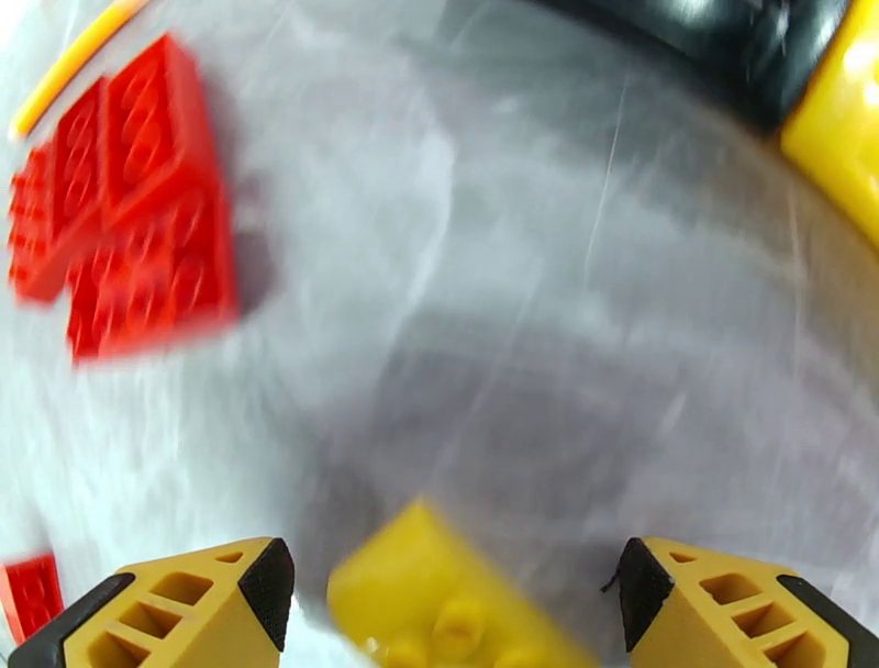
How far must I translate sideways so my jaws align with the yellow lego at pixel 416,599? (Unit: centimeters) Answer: left by 0.9 cm
